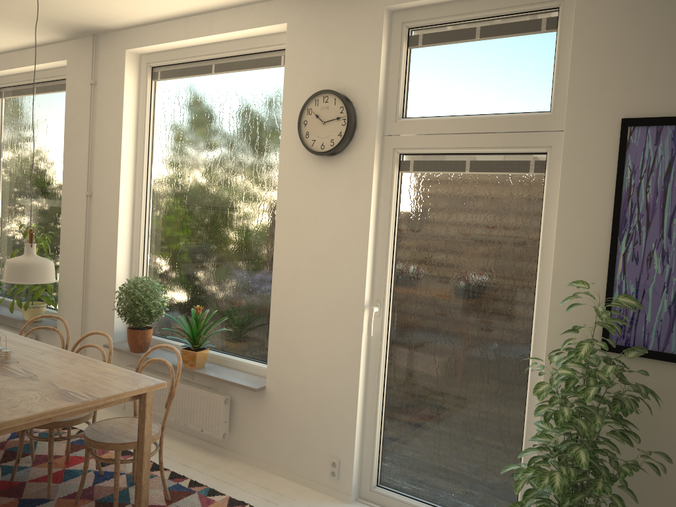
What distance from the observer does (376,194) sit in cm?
324

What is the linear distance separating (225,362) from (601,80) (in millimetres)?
2861

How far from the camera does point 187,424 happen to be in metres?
3.90

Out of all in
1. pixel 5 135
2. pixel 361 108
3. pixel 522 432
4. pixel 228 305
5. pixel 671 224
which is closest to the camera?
pixel 671 224

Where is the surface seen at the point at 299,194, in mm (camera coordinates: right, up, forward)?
(-230, 326, 3479)

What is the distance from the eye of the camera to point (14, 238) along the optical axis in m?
5.64

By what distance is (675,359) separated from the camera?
2.38 m

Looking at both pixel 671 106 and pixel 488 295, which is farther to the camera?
pixel 488 295

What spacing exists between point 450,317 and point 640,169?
1.15 meters

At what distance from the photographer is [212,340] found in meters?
4.15

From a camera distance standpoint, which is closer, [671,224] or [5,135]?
[671,224]

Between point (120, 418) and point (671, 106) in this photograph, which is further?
point (120, 418)

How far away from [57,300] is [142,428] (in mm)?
2883

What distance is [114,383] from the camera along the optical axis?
2755 millimetres

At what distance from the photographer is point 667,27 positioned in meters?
2.40

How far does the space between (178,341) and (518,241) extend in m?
2.64

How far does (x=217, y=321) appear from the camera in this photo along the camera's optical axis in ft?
12.8

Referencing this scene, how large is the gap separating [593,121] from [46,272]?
8.32 feet

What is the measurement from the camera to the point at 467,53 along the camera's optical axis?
118 inches

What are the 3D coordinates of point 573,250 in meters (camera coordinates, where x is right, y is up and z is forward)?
(1.05, -0.01, 2.62)

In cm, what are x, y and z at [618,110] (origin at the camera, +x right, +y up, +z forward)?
(120, 59, 251)

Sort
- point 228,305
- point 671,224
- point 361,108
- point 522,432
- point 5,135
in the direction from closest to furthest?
point 671,224
point 522,432
point 361,108
point 228,305
point 5,135

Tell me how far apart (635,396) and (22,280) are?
8.60 feet
